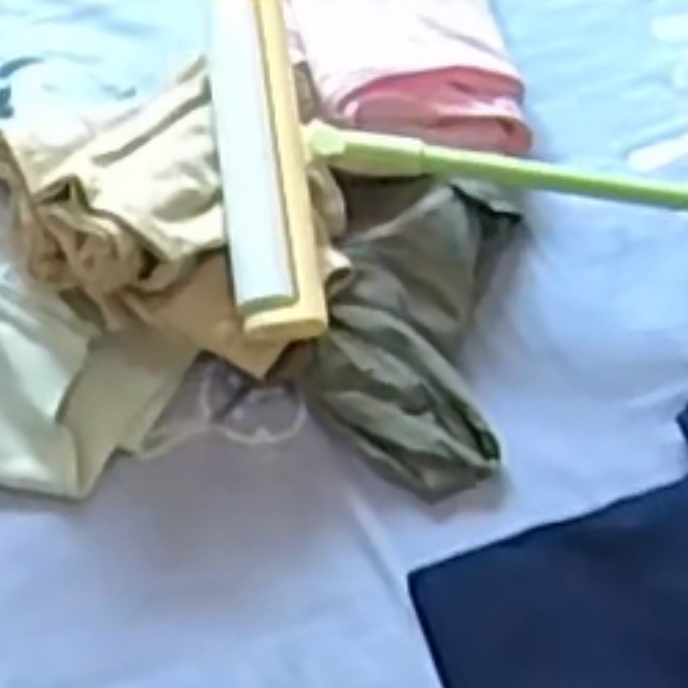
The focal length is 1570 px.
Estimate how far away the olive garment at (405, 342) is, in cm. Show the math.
Opposite edges: (422, 181), (422, 499)
Real size ≈ 22.7 cm
Apparent size = 499 - 181 = 318 px
Distance = focal length · real size / apparent size = 1570 · 22.7 / 318 = 112.1 cm
